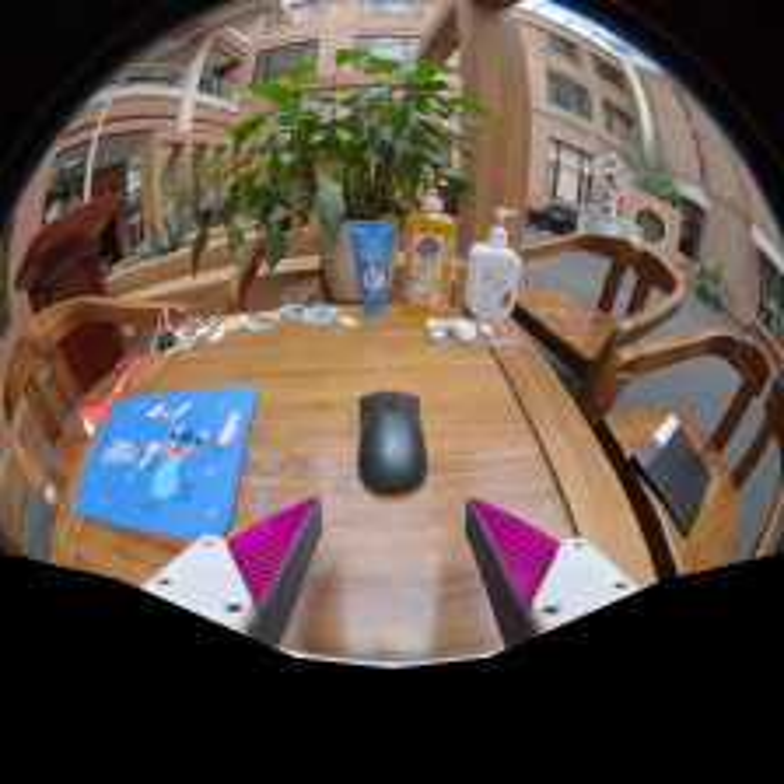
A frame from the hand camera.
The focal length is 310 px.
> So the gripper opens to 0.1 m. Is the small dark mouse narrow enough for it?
Yes
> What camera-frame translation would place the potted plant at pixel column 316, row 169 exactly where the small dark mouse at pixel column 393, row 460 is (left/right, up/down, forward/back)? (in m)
Right: 0.21 m; down: 0.66 m; back: 0.41 m
